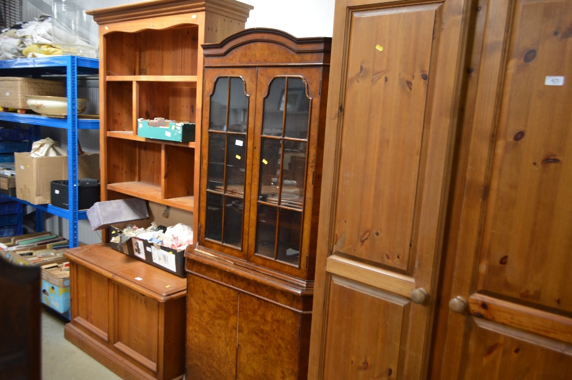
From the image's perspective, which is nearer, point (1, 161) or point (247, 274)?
point (247, 274)

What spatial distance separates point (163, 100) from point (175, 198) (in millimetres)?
654

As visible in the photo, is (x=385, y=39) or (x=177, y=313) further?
(x=177, y=313)

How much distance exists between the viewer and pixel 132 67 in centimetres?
288

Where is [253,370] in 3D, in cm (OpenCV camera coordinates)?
(-15, 82, 194)

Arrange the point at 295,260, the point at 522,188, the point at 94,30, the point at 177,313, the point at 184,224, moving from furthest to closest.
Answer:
the point at 94,30
the point at 184,224
the point at 177,313
the point at 295,260
the point at 522,188

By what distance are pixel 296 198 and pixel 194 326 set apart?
2.97 feet

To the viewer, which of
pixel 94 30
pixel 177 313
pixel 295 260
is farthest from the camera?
pixel 94 30

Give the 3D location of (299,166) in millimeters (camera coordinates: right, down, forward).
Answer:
(54, -96, 1763)

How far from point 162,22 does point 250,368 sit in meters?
1.83

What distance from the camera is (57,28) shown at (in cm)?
315

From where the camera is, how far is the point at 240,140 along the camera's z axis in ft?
6.33

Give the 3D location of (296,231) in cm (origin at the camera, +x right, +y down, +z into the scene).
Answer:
(4, 18, 180)

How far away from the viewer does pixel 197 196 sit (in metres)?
2.16

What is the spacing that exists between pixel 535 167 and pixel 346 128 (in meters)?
0.57

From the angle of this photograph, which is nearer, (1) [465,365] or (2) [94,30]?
(1) [465,365]

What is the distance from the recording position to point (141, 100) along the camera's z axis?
2.64m

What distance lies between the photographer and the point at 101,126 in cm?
280

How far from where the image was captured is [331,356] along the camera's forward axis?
5.06ft

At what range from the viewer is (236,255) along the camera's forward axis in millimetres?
1985

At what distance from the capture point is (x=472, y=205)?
3.99ft

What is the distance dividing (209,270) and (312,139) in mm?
841

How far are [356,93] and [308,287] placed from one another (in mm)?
808
